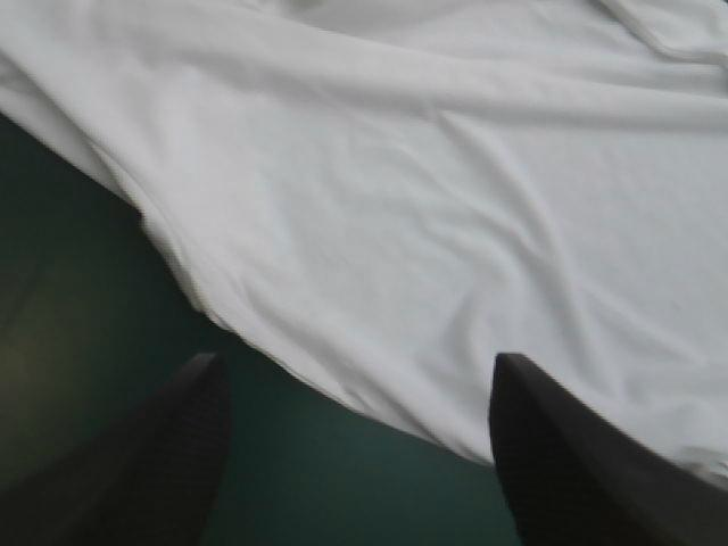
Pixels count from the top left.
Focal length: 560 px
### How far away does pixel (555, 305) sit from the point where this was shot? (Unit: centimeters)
About 35.1 cm

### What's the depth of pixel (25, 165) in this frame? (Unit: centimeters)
About 32.0 cm

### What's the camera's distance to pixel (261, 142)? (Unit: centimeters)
About 34.1 cm

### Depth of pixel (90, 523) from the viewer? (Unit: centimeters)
About 6.2 cm

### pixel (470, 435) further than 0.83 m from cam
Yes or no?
No

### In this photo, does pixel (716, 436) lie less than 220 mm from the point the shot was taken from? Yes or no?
No

